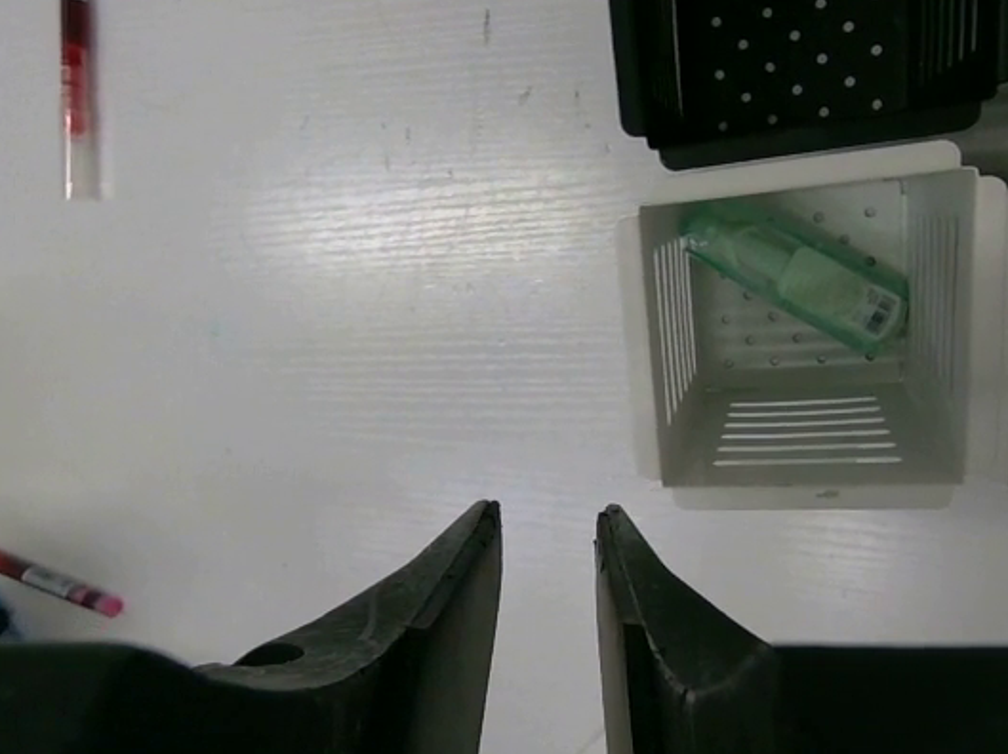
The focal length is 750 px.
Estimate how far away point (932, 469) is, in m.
0.189
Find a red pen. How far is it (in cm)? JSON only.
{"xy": [82, 172], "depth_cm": 33.9}
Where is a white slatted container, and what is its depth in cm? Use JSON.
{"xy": [759, 414], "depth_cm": 25.5}
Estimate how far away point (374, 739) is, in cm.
6.3
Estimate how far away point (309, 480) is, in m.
0.357
